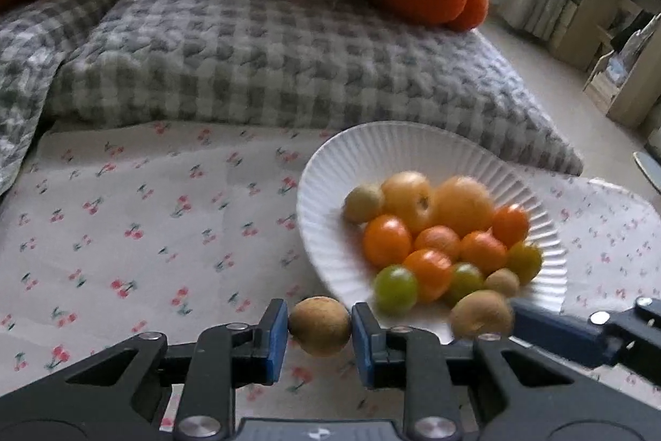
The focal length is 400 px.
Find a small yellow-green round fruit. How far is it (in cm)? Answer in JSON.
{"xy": [319, 322], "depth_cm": 14.5}
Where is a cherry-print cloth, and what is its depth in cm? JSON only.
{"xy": [168, 227], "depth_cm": 27.8}
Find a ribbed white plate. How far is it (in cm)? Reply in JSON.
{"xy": [370, 152], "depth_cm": 32.1}
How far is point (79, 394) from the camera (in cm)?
6.1
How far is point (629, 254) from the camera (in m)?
0.372
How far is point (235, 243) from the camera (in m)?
0.281
